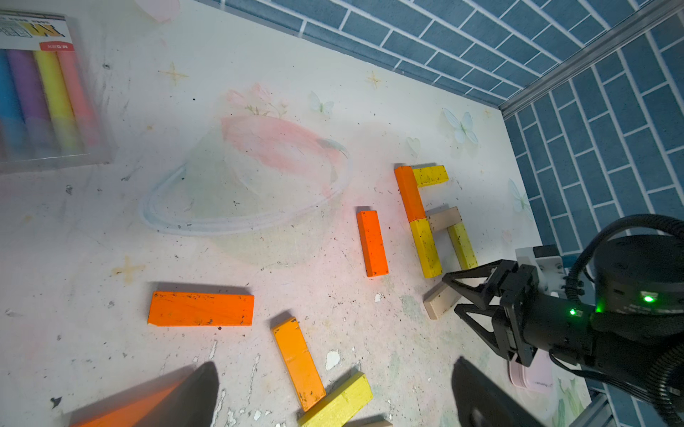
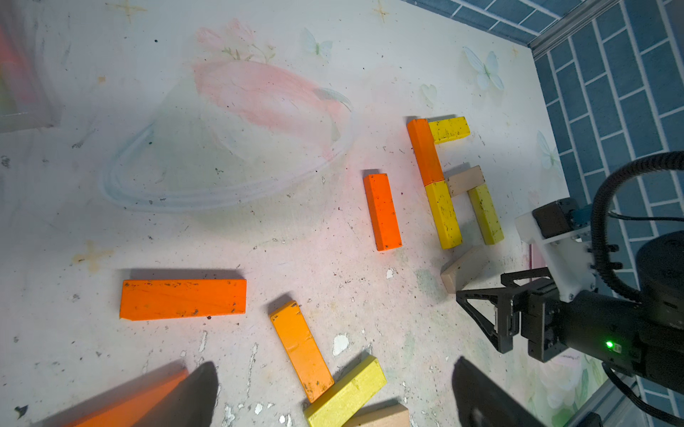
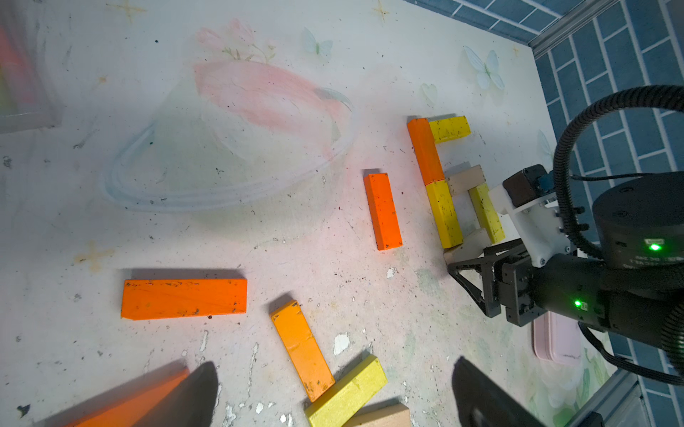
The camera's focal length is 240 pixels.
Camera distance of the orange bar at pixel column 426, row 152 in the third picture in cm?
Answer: ~33.6 cm
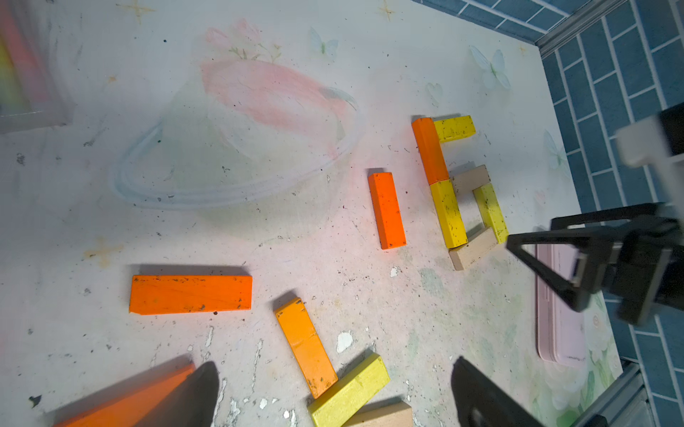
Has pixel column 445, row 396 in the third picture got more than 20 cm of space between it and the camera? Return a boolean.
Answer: true
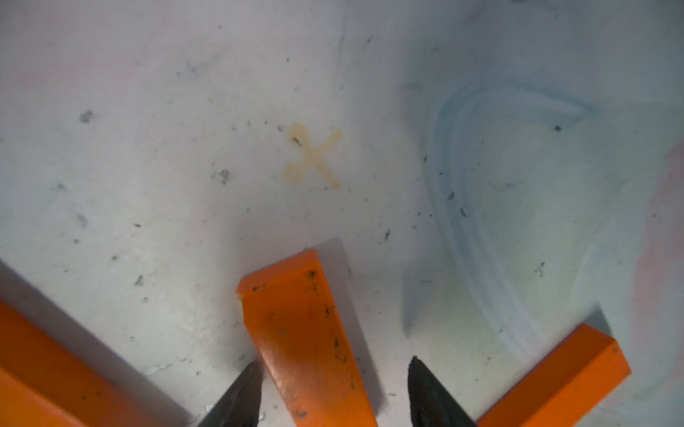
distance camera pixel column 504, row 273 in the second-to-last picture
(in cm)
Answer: ~39.2 cm
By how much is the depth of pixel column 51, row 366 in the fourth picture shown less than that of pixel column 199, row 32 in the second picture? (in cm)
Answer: 7.5 cm
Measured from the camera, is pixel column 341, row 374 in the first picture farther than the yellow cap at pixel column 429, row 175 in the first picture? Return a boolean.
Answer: false
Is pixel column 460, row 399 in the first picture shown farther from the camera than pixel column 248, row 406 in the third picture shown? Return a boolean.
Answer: false
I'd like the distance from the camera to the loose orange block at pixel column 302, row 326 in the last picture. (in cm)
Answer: ~7.9 cm
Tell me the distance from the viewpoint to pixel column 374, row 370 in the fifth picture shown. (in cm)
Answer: ~10.5 cm
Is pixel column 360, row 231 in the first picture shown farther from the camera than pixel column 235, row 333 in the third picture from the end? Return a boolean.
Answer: true
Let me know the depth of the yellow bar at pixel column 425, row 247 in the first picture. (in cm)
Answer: ~38.2 cm
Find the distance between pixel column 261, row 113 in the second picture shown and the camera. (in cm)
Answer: ~26.0 cm
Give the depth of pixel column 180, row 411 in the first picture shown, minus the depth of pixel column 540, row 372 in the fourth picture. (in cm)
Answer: -32.5 cm
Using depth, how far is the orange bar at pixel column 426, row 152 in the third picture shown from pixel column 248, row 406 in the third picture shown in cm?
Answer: ~34.4 cm
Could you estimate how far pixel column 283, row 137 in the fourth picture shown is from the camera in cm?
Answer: ~26.5 cm
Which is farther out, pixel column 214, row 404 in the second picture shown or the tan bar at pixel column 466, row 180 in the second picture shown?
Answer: the tan bar at pixel column 466, row 180 in the second picture shown
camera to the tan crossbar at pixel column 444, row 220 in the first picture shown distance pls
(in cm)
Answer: ~42.2 cm
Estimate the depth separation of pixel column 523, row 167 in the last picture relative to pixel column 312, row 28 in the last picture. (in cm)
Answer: ~2.4 cm
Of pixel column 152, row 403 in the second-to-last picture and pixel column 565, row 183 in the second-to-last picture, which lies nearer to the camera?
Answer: pixel column 152, row 403 in the second-to-last picture
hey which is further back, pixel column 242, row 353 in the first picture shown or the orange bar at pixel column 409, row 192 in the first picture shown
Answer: the orange bar at pixel column 409, row 192 in the first picture shown
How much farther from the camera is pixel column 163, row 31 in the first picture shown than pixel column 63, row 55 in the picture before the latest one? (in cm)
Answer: 8.9 cm
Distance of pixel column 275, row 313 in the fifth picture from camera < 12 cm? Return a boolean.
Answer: true
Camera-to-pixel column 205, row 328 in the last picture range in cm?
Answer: ~8.7 cm
